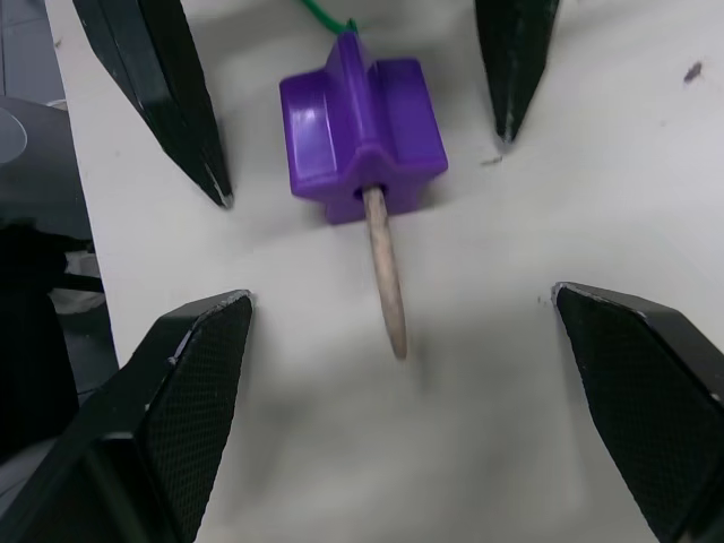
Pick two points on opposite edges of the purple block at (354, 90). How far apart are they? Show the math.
True size ≈ 3.2 cm
Opposite edges: (345, 33), (370, 184)
Size in the image = √((370 - 345)² + (184 - 33)²) = 153 px
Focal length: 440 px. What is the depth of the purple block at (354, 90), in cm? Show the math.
Distance = focal length × true size / size in the image = 440 × 3.2 / 153 = 9.2 cm
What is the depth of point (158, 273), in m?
0.111
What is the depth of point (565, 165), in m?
0.112
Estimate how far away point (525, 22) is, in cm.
9.3
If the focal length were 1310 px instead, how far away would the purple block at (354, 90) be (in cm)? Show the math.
Distance = focal length × true size / size in the image = 1310 × 3.2 / 153 = 27.4 cm
